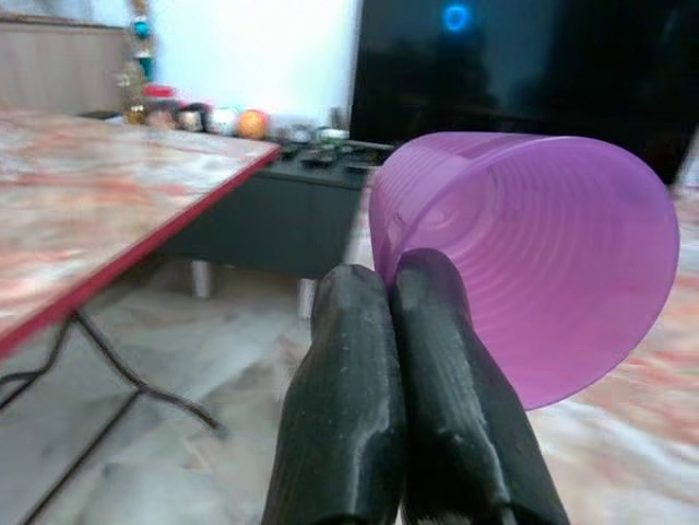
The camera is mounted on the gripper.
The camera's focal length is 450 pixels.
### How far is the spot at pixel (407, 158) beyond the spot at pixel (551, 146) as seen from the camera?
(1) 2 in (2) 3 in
(1)

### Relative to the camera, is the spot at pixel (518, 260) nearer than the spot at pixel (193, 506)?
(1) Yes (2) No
(1)

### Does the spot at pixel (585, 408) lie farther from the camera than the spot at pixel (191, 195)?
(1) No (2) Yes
(1)

